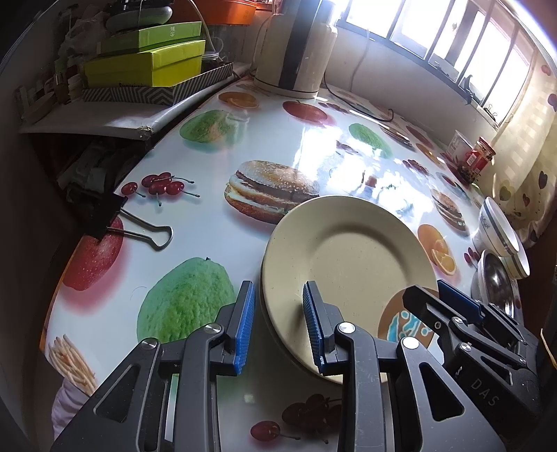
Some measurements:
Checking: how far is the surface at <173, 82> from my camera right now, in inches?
about 11.4 in
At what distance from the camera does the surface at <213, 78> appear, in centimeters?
about 33.9 cm
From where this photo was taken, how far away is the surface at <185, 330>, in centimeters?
about 12.3 cm
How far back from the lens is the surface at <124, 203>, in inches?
about 6.4 in
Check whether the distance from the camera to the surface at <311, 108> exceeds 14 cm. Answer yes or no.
yes
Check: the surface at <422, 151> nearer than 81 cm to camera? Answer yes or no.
yes
